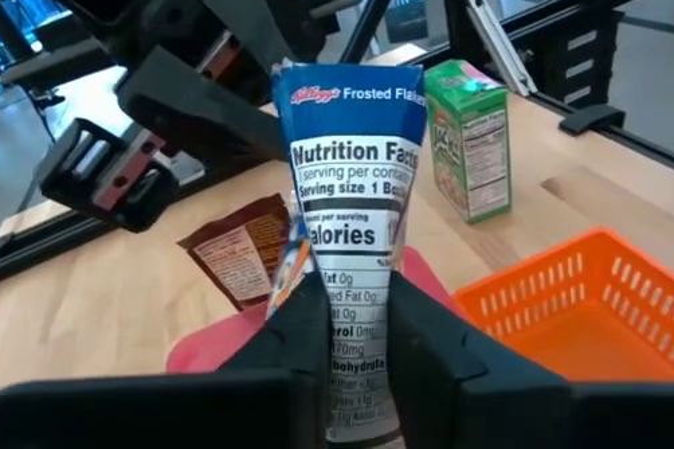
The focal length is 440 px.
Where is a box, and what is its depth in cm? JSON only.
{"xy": [466, 98], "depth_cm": 32.2}
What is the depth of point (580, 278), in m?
0.29
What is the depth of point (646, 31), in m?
2.17
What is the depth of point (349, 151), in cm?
9.4
